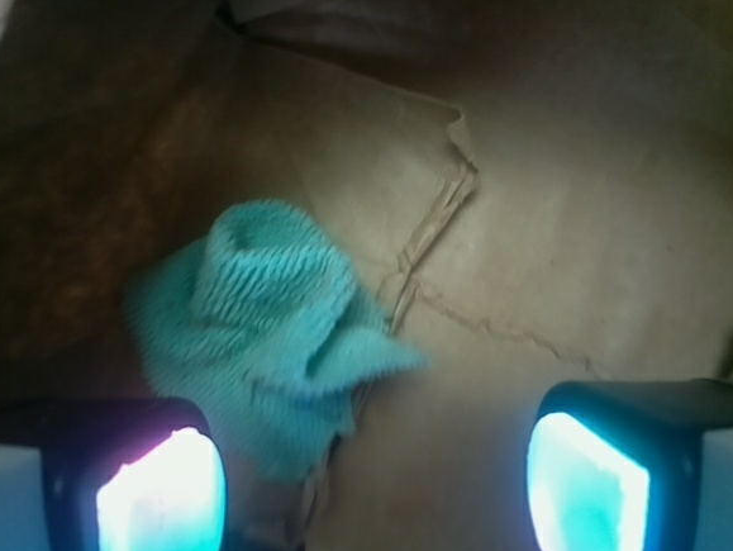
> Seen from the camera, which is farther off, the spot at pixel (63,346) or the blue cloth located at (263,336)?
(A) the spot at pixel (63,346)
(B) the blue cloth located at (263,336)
A
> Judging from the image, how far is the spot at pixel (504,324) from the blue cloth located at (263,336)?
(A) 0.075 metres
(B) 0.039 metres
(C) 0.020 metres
A
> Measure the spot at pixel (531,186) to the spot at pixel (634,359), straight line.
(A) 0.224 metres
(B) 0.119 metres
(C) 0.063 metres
C
